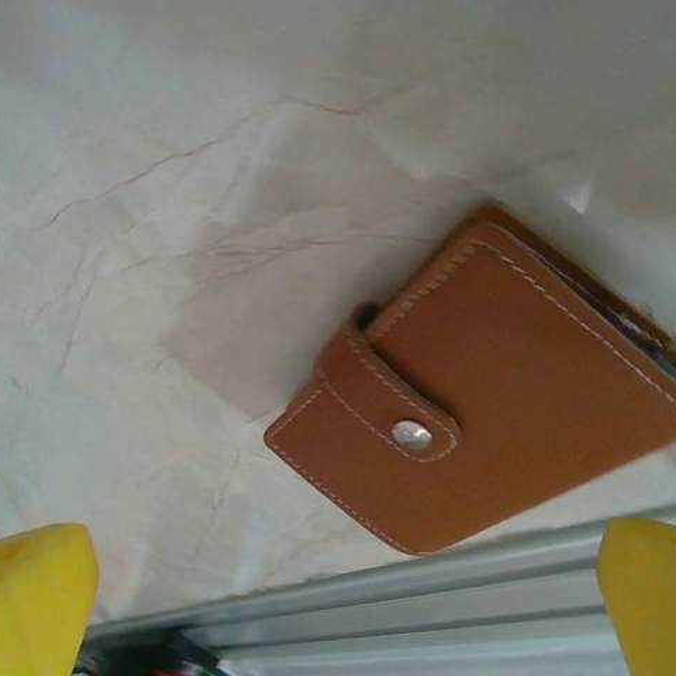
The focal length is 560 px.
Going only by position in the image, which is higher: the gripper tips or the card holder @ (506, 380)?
The card holder @ (506, 380)

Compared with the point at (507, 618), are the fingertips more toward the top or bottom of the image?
Top

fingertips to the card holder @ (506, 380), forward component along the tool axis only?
4.4 centimeters

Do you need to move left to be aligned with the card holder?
No

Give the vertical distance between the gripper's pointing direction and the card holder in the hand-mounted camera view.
Up: 0.7 centimeters

